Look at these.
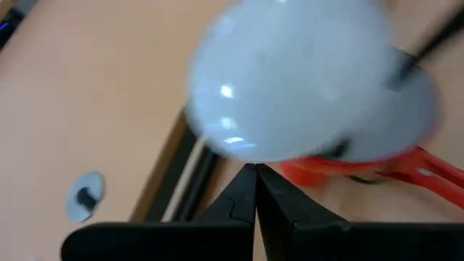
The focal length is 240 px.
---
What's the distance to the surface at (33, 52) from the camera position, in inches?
23.6 inches
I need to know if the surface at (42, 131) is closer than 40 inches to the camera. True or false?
true
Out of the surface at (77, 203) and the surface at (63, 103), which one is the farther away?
the surface at (63, 103)
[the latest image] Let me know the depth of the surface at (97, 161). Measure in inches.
14.4 inches
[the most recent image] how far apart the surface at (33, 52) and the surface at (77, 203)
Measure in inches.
19.4 inches
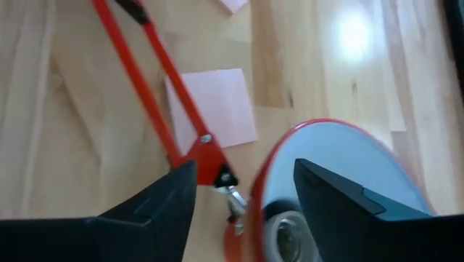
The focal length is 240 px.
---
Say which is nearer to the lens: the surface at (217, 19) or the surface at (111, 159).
the surface at (111, 159)
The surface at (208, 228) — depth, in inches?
8.4 inches
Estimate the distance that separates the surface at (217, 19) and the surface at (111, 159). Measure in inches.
7.0 inches
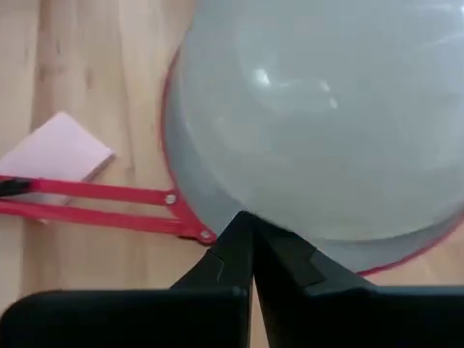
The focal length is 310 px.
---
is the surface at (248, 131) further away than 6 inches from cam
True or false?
false
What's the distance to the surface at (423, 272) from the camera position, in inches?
8.1 inches
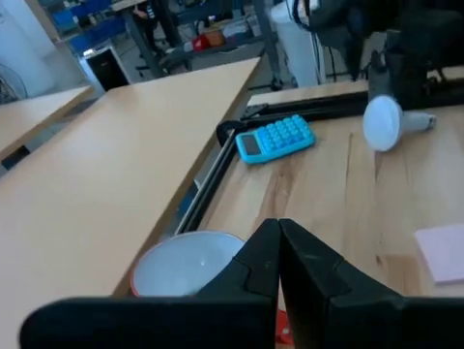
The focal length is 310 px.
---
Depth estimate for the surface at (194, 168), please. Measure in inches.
27.6 inches
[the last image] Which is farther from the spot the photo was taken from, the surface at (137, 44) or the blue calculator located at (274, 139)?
the surface at (137, 44)
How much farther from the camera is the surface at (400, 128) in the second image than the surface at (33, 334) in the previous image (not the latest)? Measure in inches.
10.6 inches
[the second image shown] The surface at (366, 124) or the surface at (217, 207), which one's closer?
the surface at (217, 207)
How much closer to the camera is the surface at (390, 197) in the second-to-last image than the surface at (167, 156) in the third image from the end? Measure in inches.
4.7 inches
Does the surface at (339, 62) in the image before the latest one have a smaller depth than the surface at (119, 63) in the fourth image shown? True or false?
true
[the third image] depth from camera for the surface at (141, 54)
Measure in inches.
12.7 inches
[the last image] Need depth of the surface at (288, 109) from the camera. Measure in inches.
29.3 inches
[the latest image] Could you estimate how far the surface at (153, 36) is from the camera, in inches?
141.3 inches
